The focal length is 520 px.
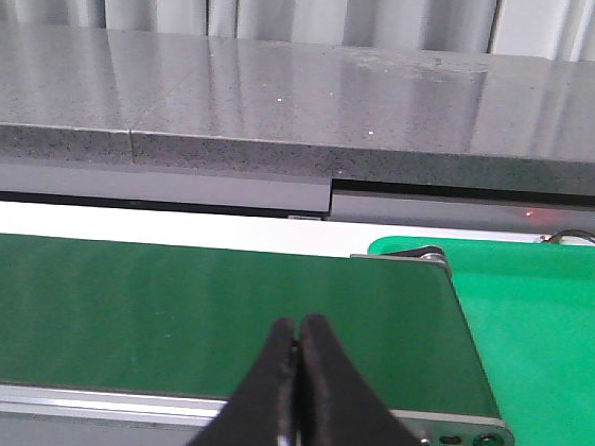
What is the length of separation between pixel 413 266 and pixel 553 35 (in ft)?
2.926

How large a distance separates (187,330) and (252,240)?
23.8 cm

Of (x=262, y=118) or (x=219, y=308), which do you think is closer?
(x=219, y=308)

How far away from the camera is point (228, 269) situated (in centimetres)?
38.8

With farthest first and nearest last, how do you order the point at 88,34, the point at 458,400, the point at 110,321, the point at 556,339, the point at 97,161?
the point at 88,34 > the point at 97,161 > the point at 556,339 > the point at 110,321 > the point at 458,400

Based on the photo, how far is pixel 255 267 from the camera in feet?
1.283

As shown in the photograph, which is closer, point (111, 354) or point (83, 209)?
point (111, 354)

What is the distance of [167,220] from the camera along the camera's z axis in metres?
0.589

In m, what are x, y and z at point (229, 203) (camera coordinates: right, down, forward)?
(-0.079, -0.023, 0.607)

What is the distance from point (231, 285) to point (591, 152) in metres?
0.443

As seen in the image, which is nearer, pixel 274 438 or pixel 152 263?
pixel 274 438

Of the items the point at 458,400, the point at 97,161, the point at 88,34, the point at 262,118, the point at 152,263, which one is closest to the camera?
the point at 458,400

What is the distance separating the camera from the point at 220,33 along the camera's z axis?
42.66 inches

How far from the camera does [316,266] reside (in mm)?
396

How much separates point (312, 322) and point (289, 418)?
0.116 feet

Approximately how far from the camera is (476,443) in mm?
279

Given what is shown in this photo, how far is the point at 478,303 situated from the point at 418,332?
0.174 metres

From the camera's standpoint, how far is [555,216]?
593 mm

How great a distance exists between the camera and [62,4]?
3.630 feet

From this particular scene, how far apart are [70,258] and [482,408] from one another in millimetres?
296

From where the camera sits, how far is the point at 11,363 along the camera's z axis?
0.973 feet

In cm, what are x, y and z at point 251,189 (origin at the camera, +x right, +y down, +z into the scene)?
(-5.2, -3.8, 59.4)

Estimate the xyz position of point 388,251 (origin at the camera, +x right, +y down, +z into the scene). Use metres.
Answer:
(0.086, 0.027, 0.495)
